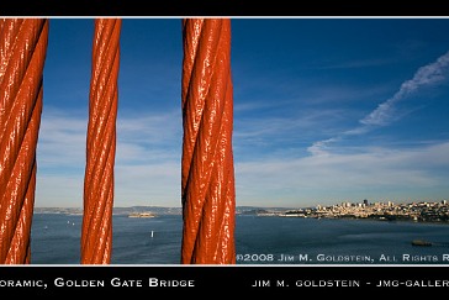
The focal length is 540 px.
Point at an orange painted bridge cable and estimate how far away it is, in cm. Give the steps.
Location: (100, 145)
Edge pixels: (95, 263), (107, 19)
Span in the image = √((107 - 95)² + (263 - 19)²) = 244 px
Physical span ≈ 56.0 cm
Distance from the camera = focal length × physical span / span in the image = 540 × 56.0 / 244 = 123.9 cm
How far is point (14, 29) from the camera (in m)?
1.058
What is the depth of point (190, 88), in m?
1.000
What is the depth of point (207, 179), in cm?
96.7
